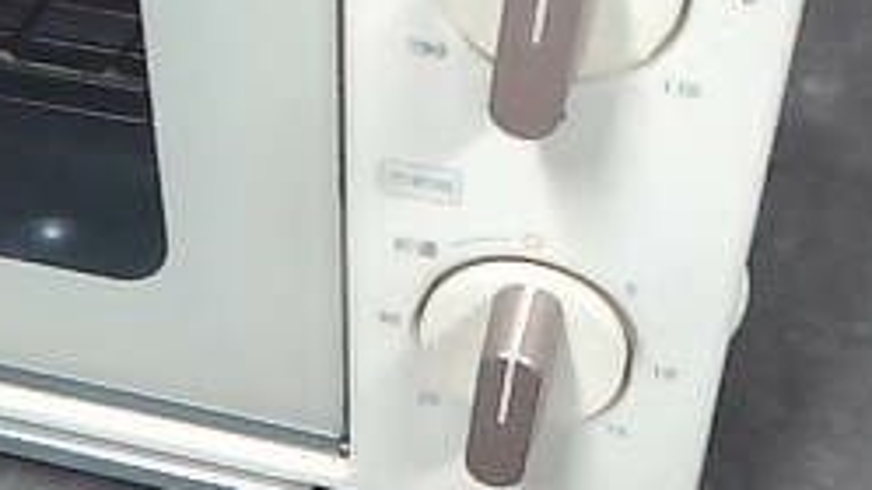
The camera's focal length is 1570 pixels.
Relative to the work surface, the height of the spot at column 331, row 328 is 69 mm.
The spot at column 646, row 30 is 146 mm above the work surface.
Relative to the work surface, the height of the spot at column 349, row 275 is 84 mm.
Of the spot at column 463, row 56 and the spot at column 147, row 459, the spot at column 147, row 459 is lower.
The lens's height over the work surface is 272 mm.
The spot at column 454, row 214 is 105 mm above the work surface.
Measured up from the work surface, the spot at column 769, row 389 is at 0 mm.
